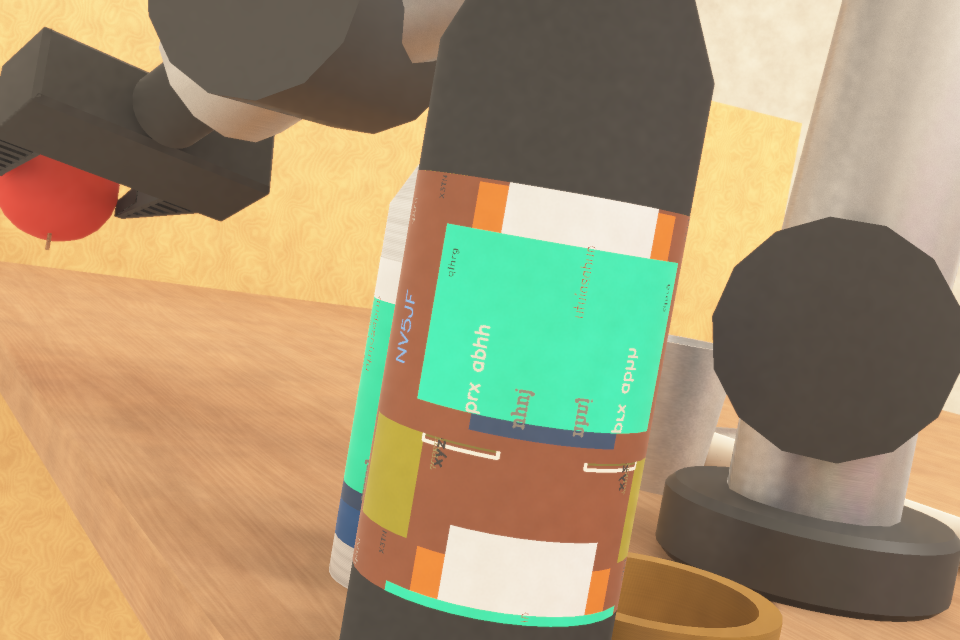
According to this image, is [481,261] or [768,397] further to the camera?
[768,397]

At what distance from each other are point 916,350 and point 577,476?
259 millimetres

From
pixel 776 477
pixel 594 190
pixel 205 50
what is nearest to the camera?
pixel 594 190

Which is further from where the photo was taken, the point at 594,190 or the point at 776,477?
the point at 776,477

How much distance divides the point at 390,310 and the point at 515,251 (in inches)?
5.61

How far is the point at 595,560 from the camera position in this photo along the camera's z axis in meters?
0.328

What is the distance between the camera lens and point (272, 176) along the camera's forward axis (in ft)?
5.058

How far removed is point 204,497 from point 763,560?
0.242 meters

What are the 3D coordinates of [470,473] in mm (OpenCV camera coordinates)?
(-2, 39, 317)

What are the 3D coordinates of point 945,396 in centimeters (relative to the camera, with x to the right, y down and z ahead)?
(19.3, 3.2, 52.0)

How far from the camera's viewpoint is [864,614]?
531 millimetres

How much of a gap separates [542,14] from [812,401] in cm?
28.3

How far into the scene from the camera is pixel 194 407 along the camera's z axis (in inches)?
29.48

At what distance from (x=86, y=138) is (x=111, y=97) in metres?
0.025

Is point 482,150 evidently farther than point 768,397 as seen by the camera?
No

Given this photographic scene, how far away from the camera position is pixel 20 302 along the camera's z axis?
3.570 ft

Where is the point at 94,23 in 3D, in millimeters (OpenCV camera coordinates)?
(-435, -335, 1420)

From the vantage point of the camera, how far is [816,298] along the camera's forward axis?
1.765ft

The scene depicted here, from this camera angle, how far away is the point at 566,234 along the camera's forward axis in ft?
1.020

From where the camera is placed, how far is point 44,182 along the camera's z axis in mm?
716

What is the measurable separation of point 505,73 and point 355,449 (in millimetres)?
190

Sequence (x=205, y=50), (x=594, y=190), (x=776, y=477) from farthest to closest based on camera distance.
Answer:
(x=776, y=477), (x=205, y=50), (x=594, y=190)

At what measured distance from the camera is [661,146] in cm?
31.7
